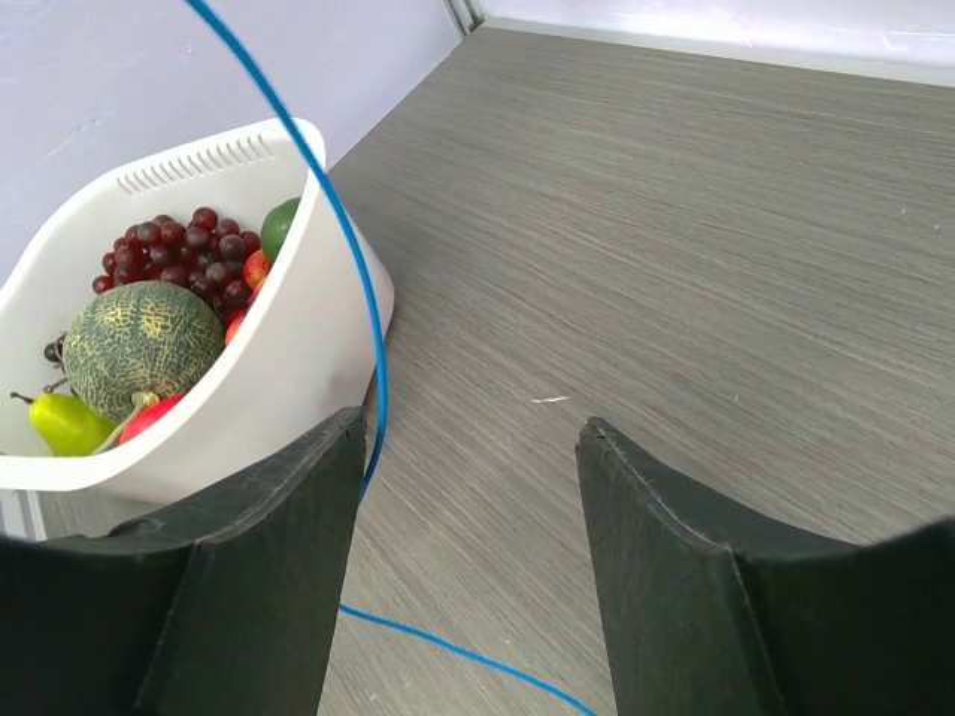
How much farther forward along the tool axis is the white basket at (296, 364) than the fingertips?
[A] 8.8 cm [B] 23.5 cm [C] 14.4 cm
[C] 14.4 cm
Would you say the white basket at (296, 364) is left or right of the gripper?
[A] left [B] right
[A] left
